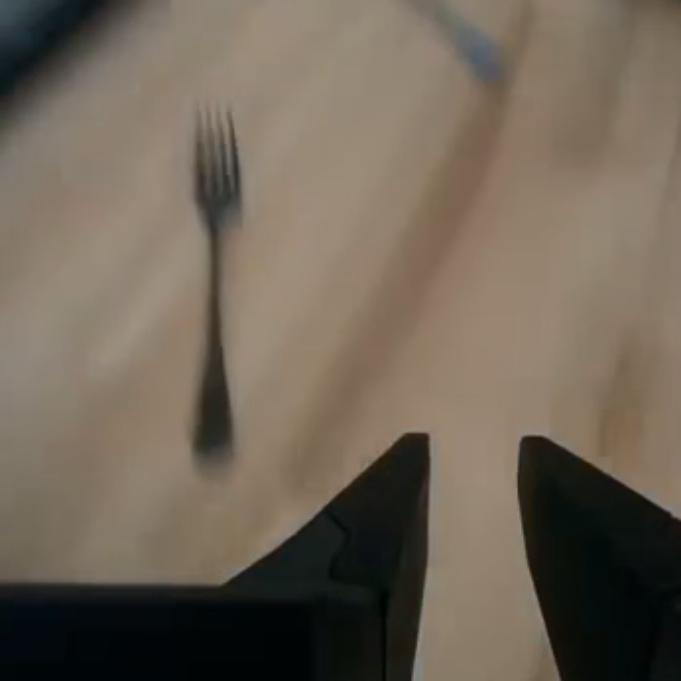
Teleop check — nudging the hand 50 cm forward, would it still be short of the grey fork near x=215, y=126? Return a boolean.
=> False
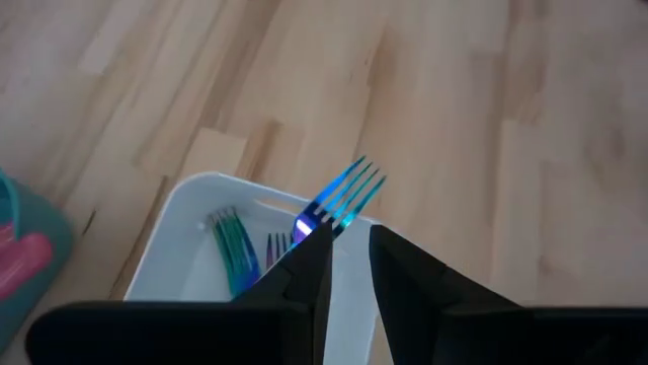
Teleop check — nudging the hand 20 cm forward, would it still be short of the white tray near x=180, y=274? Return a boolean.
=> False
